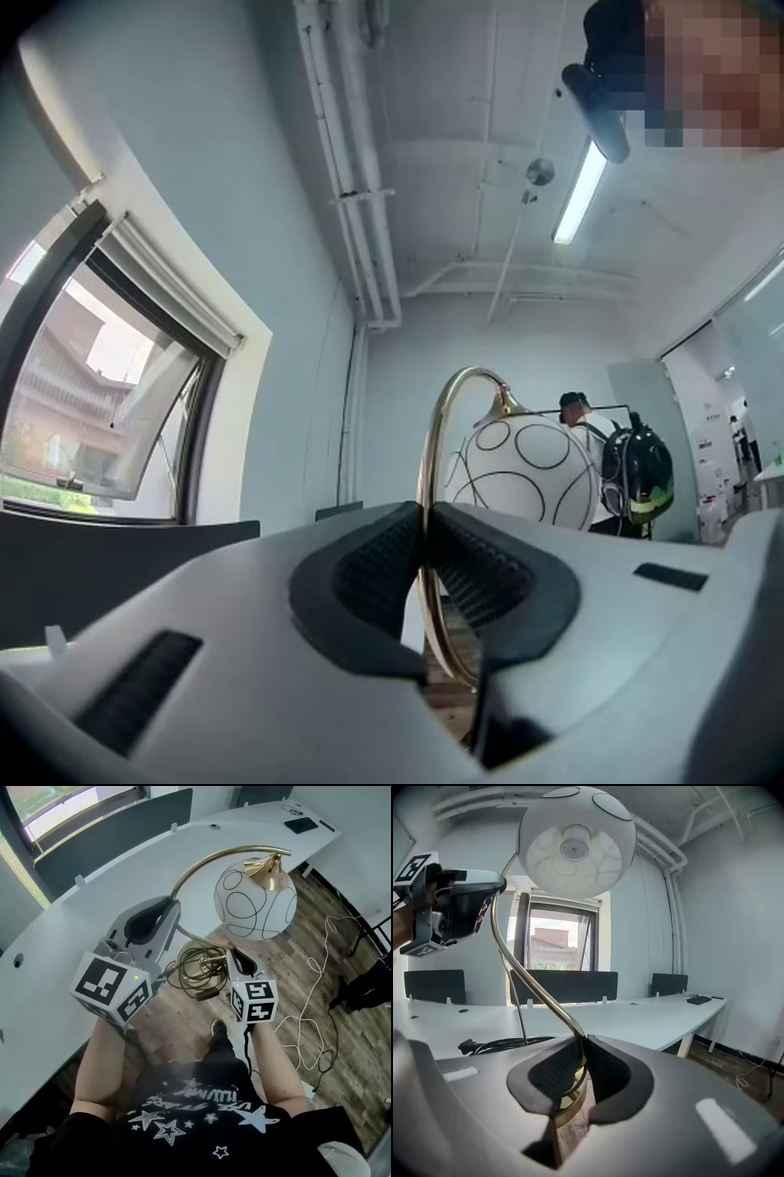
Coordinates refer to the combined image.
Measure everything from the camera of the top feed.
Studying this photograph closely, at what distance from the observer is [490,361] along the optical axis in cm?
232.1

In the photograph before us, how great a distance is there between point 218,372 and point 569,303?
3.64m

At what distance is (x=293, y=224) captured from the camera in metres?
1.05

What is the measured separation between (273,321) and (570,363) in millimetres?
2830

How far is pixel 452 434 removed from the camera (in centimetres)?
211.7

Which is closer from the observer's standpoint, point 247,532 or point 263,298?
point 247,532

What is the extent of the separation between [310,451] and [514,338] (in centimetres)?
236.6

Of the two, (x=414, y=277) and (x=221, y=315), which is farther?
(x=414, y=277)

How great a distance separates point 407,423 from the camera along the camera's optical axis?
2.19 metres

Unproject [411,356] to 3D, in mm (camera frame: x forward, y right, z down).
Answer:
(2437, 200, -386)

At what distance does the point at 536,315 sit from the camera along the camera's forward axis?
8.026ft

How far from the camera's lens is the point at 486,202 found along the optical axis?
1.70 meters

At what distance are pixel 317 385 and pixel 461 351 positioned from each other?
62.90 inches

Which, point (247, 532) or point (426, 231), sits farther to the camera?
point (426, 231)

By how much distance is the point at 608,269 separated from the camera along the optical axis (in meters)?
2.01

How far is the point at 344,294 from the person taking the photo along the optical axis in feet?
6.40

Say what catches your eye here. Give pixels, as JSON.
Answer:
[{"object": "thin brass stem", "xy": [423, 473]}]

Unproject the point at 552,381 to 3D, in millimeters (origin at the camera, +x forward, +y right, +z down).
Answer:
(2146, 1726, -109)
